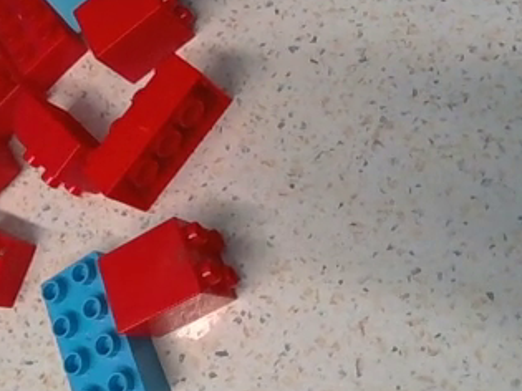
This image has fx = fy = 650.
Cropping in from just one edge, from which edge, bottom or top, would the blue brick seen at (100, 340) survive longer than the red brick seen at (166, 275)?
top
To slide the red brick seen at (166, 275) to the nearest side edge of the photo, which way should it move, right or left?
left
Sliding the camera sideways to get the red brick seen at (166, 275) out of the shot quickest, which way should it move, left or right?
right
